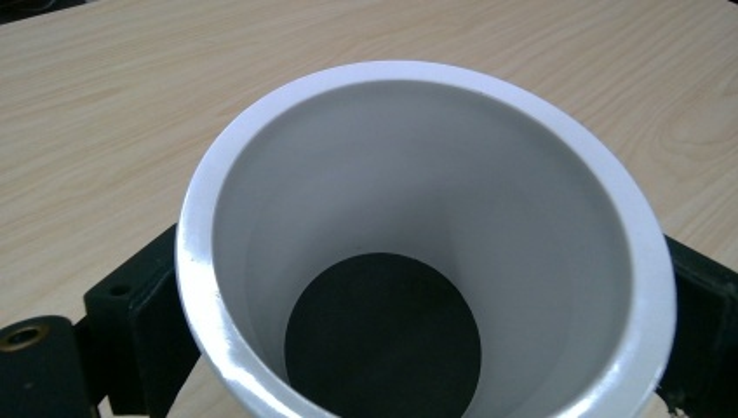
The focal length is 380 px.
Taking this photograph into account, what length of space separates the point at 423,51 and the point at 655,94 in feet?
0.516

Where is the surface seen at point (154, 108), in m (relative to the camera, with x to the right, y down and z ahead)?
(-0.125, -0.058, 0.218)

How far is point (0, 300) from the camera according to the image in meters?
0.150

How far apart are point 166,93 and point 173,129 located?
33 mm

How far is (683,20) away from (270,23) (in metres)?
0.333

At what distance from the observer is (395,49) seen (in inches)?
10.36

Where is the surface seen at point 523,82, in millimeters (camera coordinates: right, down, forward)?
(102, -84, 250)

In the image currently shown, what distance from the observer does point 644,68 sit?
26.7 centimetres

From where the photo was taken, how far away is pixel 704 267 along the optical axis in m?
0.067

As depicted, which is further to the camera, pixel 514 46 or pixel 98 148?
pixel 514 46

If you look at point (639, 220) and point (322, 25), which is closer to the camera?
point (639, 220)

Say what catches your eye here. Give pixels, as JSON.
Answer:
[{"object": "white round plastic cup", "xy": [418, 253]}]

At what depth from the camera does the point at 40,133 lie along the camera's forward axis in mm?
202

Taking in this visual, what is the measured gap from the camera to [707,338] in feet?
0.208

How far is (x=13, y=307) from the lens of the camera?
149 millimetres

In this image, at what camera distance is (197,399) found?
13.1 cm

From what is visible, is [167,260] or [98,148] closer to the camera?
[167,260]
